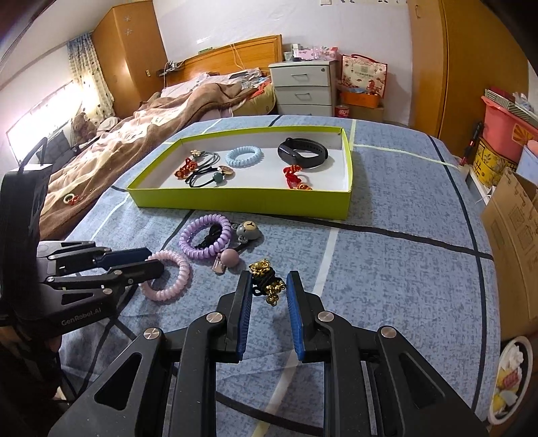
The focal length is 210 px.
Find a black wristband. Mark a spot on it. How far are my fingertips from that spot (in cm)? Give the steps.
Where the fingertips would meet: at (269, 283), depth ≈ 12.9 cm
Black wristband: at (288, 154), depth ≈ 24.4 cm
Forward = object depth - fingertip depth = 24.4 - 12.9 = 11.5 cm
Right of the fingertips ≈ 2.5 cm
Down from the fingertips ≈ -12.5 cm
Straight-line distance = √(forward² + right² + down²) = √(11.5² + 2.5² + (-12.5)²) = 17.2 cm
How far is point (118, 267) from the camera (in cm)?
13.7
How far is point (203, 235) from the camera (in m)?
0.20
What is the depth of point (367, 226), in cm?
17.3
